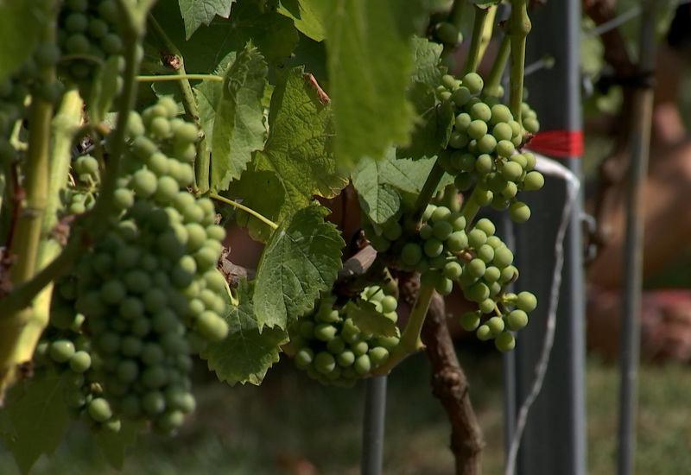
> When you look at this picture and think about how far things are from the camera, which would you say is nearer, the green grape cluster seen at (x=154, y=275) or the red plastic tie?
The green grape cluster.
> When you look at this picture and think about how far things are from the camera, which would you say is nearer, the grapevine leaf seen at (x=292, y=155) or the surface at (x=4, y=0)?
The surface at (x=4, y=0).
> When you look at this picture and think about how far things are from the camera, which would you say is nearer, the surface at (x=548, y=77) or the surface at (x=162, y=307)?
The surface at (x=162, y=307).
